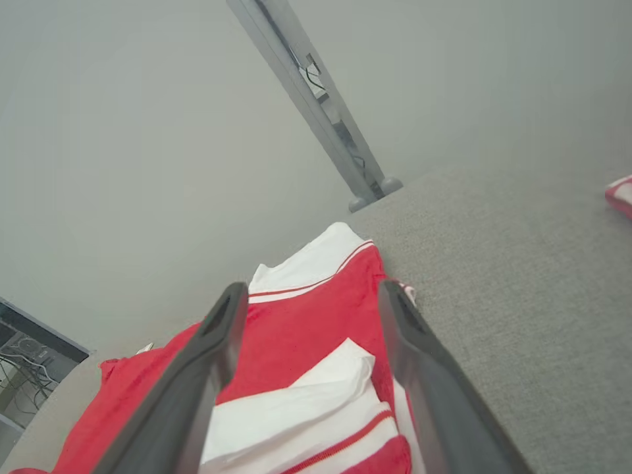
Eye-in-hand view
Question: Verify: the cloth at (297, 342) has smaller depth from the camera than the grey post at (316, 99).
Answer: Yes

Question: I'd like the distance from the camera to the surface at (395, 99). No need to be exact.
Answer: 572 mm

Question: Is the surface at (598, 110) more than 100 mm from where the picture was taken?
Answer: Yes

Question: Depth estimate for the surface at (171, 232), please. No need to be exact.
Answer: 726 mm

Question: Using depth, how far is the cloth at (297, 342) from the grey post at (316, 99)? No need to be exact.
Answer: 471 mm

